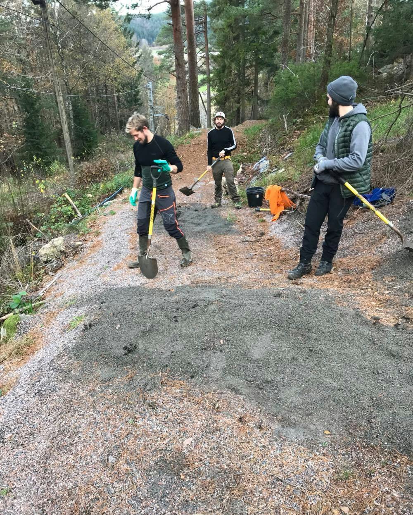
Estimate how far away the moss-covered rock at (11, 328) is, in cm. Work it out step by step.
Edges: (13, 314), (4, 341)
Real size ≈ 34.6 cm
Size in the image = √((13 − 4)² + (341 − 314)²) = 28 px
Focal length ≈ 330 px
Depth = focal length × real size ÷ size in the image = 330 × 34.6 ÷ 28 = 407.8 cm
